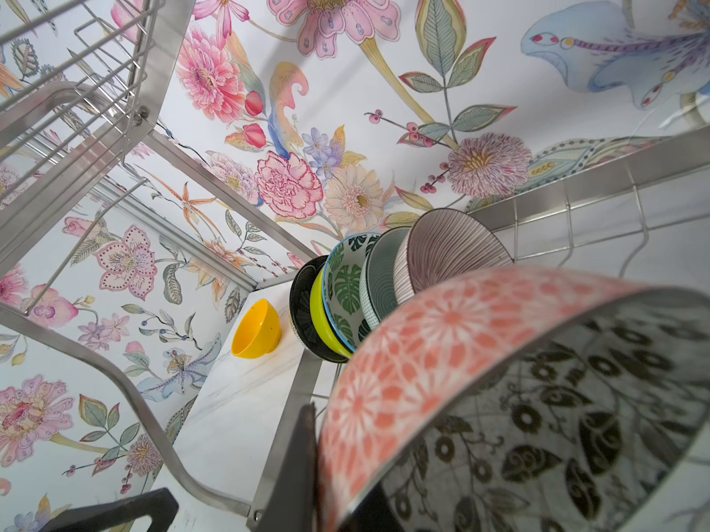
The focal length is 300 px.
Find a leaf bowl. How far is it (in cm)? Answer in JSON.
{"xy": [341, 272], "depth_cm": 29.3}
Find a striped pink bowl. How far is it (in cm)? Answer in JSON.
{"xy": [448, 246], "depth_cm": 24.4}
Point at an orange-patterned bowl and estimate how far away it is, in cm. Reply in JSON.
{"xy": [460, 438], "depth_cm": 12.2}
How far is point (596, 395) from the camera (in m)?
0.10
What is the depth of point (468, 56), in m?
0.28
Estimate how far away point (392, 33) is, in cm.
29.1
